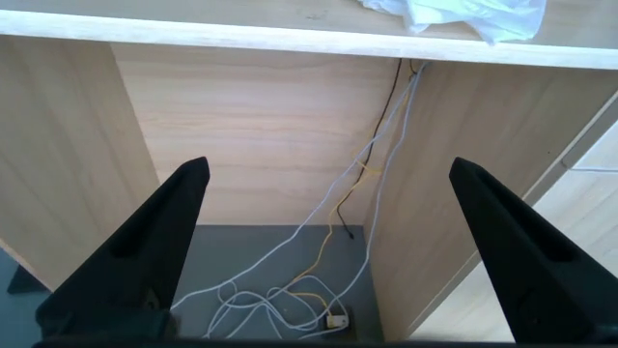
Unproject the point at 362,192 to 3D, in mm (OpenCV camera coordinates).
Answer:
(193, 33, 1072)

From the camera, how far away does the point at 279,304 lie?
1.019m

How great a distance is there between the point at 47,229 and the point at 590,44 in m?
0.773

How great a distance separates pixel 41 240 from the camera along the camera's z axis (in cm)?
53.7

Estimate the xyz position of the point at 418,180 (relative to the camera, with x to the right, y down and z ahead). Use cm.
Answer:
(27.4, -0.7, 76.5)

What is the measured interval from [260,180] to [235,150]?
0.144m

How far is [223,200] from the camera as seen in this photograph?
109.7 centimetres

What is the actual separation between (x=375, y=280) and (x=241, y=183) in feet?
1.809

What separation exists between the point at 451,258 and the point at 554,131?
316 millimetres

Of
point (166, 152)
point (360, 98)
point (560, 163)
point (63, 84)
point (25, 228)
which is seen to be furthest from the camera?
point (166, 152)

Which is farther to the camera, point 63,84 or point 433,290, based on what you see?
point 433,290

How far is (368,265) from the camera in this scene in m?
1.114

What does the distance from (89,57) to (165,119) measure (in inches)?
9.24

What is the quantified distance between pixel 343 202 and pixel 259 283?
392mm

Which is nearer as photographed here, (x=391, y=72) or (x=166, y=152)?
(x=391, y=72)

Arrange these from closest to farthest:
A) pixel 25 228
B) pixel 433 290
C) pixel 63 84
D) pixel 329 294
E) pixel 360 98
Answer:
pixel 25 228 → pixel 63 84 → pixel 433 290 → pixel 360 98 → pixel 329 294

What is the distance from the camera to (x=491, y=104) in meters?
0.516

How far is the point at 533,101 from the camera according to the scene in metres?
0.436

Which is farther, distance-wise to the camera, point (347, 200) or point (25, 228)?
point (347, 200)

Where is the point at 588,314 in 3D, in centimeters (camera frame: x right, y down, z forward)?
(6.2, 2.8, 6.9)

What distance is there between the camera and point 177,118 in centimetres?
84.1

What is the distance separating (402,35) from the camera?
268mm

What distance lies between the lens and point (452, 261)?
62.9 centimetres
